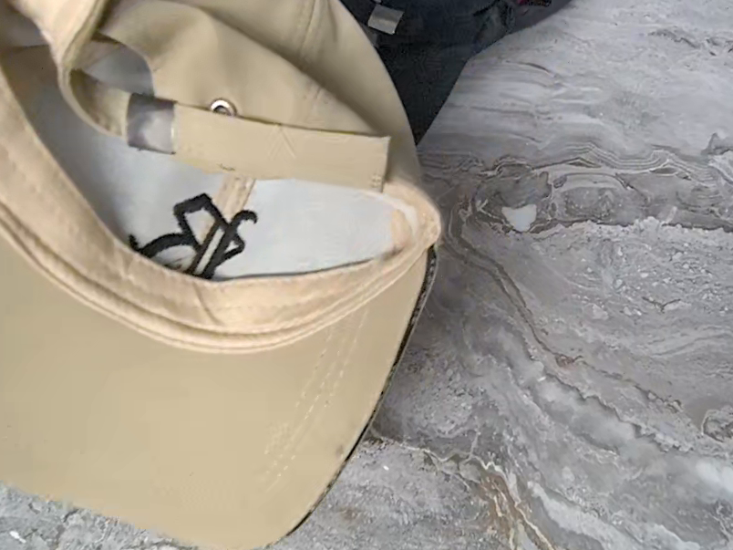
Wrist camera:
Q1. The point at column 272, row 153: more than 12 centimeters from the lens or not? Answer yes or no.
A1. Yes.

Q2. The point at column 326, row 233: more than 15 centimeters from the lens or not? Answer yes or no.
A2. Yes.

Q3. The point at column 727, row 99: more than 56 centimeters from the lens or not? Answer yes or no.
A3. No.

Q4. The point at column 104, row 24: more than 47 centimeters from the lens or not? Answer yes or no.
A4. No.

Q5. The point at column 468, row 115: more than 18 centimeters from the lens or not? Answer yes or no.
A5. Yes.

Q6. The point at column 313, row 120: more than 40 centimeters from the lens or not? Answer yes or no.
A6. No.

